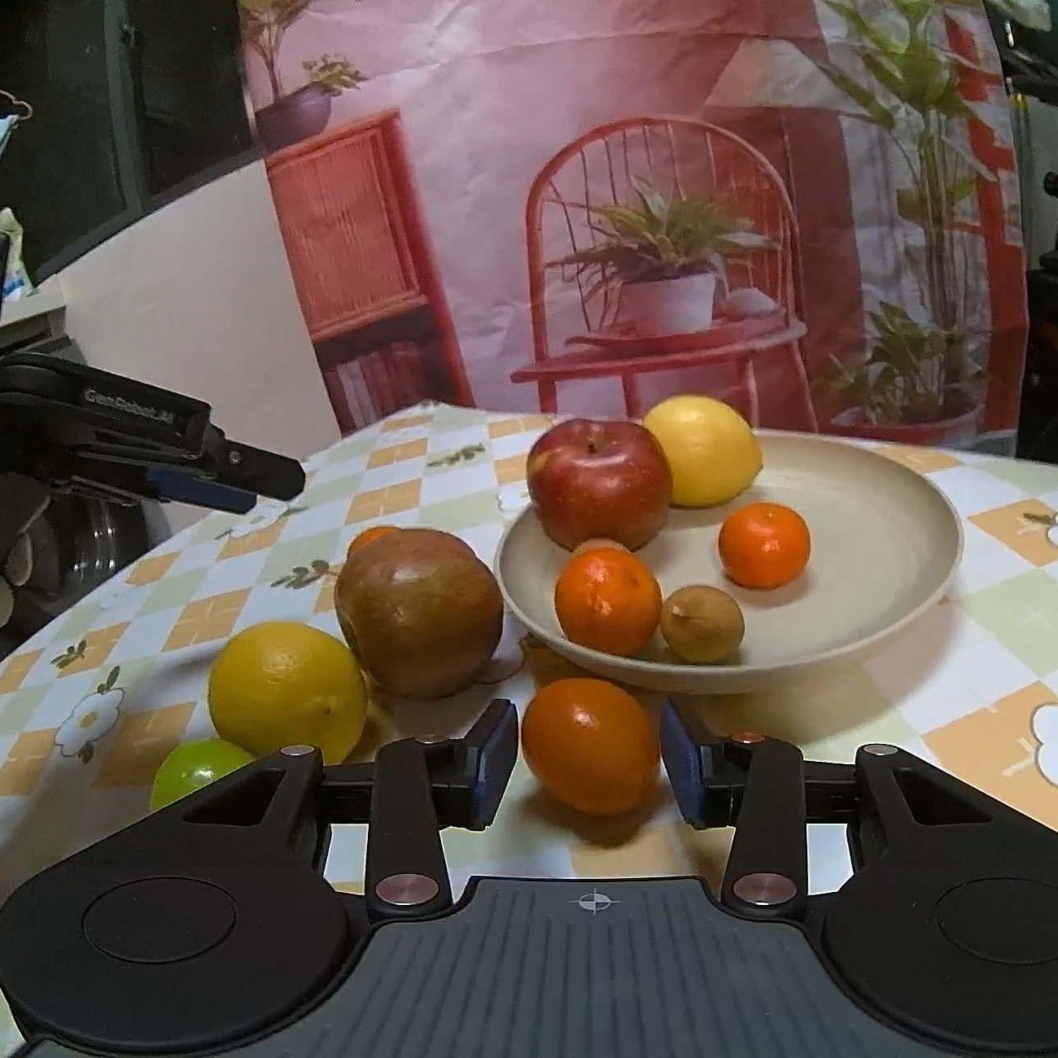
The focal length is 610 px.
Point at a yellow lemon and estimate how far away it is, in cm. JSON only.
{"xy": [712, 449], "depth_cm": 27.8}
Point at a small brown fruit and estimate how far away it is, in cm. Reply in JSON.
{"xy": [703, 626], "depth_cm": 19.2}
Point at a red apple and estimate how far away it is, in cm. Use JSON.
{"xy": [599, 479], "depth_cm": 24.4}
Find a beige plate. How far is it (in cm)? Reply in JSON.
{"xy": [884, 531], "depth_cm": 24.8}
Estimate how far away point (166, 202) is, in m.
0.872
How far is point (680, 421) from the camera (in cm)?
28.1
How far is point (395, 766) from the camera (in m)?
0.086
